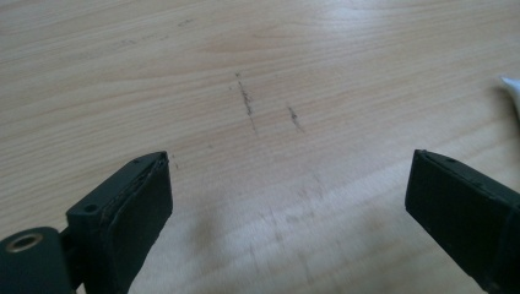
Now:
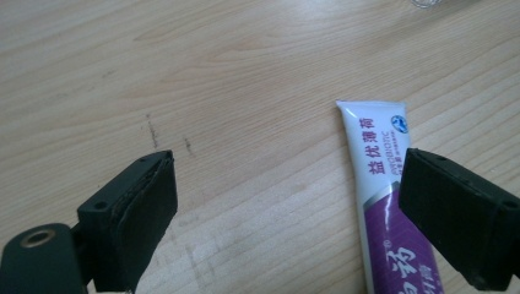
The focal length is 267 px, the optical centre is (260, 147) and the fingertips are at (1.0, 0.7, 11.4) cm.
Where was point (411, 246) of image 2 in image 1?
out of view
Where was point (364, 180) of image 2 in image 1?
out of view
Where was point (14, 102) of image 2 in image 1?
[70, 45]
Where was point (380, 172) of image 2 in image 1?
out of view
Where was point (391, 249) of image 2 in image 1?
out of view
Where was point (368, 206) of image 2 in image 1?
out of view
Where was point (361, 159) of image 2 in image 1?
out of view
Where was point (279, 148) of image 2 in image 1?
[419, 132]
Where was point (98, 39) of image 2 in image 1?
out of view
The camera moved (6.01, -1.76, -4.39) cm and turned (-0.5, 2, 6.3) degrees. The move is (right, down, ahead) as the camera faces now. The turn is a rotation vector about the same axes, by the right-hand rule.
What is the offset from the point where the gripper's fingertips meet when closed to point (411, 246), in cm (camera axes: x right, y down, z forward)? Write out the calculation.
In image 1: out of view, so can't triangulate
Depth by eye ≈ 12.7 cm
Right of the camera = (x − centre x) × depth / focal length = (411 − 260) × 12.7 / 267 = 7.2 cm
Down from the camera = (y − centre y) × depth / focal length = (246 − 147) × 12.7 / 267 = 4.7 cm
From the fingertips = (right, down, depth) − fingertips = (7.2, 4.7, 12.7) − (1.0, 0.7, 11.4) = (6.2, 4.0, 1.3) cm
If I closed now, would that point be between the fingertips? no
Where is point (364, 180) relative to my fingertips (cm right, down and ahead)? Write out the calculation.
In image 1: out of view, so can't triangulate
Depth by eye ≈ 14.8 cm
Right of the camera = (x − centre x) × depth / focal length = (364 − 260) × 14.8 / 267 = 5.8 cm
Down from the camera = (y − centre y) × depth / focal length = (180 − 147) × 14.8 / 267 = 1.8 cm
From the fingertips = (right, down, depth) − fingertips = (5.8, 1.8, 14.8) − (1.0, 0.7, 11.4) = (4.8, 1.1, 3.4) cm
If I closed now, would that point be between the fingertips? no
